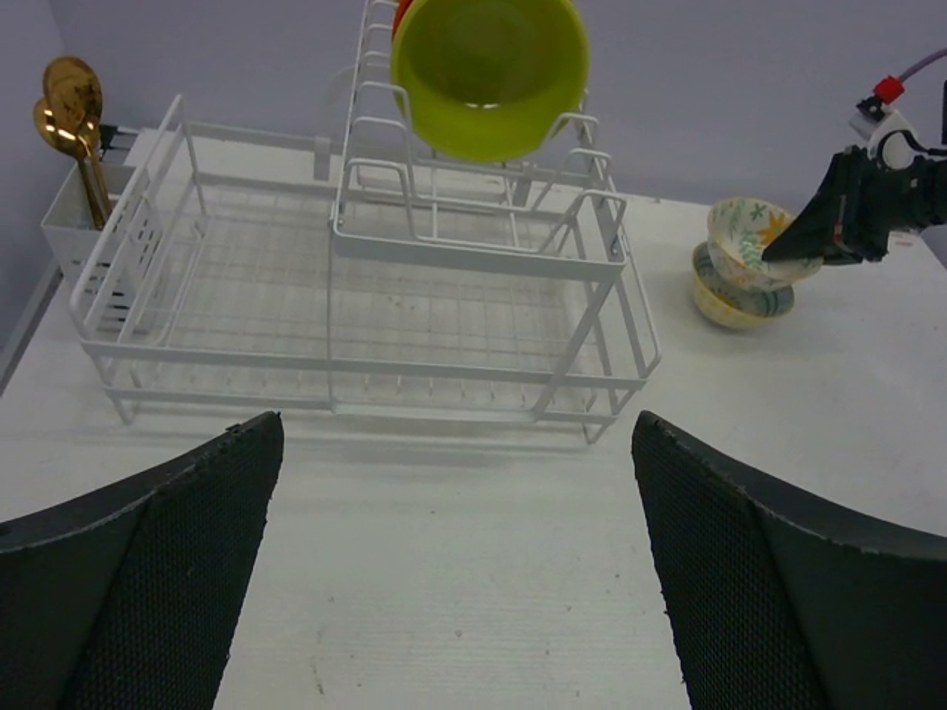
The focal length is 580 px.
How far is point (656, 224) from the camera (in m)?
0.751
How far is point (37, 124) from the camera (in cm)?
42.5
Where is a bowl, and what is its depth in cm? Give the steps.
Pixel: (489, 70)
Opposite edges: (392, 80), (585, 80)
Size in pixels = 585 - 392 = 193 px
Real size ~ 11.0 cm
Distance = focal length * real size / size in pixels = 580 * 11.0 / 193 = 33.1 cm
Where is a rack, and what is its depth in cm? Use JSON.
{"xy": [425, 284], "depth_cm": 60.3}
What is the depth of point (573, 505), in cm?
48.5
